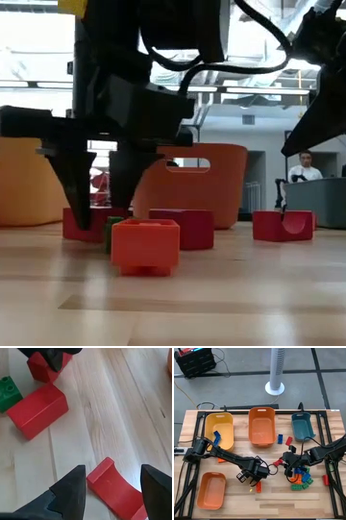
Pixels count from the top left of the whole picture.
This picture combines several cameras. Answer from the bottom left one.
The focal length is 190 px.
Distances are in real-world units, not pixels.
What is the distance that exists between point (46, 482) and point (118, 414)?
0.376ft

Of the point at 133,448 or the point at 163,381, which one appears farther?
the point at 163,381

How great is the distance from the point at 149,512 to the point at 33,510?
0.180 feet

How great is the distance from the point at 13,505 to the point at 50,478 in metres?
0.04

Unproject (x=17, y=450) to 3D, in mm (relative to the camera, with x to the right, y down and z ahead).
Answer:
(-77, 18, 218)

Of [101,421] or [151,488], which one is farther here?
[101,421]

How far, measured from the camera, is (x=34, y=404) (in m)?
0.21

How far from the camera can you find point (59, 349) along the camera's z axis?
0.16 metres

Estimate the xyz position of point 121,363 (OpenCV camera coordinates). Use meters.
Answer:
(0.050, -0.099, 0.274)

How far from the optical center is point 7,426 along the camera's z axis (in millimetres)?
233

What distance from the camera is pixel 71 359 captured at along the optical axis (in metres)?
0.28

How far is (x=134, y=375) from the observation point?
26.3cm

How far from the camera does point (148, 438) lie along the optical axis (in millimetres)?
218

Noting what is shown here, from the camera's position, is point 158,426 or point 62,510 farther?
point 158,426

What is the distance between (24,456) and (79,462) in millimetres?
63

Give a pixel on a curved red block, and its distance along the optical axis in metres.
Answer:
[116,490], 0.184 metres

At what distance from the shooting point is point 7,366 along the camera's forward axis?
281mm

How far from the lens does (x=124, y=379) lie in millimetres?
260
